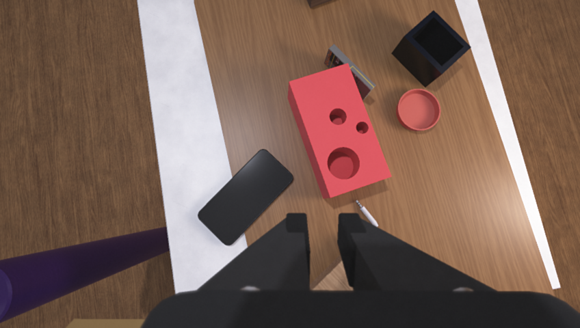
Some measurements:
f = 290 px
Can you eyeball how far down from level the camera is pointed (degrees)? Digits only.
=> 82
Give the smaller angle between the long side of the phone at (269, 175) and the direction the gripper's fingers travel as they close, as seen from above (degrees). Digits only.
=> 47
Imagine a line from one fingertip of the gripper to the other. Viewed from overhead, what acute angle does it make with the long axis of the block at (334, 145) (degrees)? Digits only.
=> 71
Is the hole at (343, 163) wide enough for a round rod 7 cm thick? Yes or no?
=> No
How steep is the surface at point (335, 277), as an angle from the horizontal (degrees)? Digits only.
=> 0
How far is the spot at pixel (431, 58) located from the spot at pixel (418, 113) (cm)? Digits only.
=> 9
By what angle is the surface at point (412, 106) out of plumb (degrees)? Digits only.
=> 90
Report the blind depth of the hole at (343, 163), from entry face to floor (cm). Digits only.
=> 4
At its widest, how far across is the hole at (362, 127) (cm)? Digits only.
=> 2
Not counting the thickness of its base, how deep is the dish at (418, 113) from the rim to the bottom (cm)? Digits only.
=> 1
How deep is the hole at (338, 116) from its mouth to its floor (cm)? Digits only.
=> 3
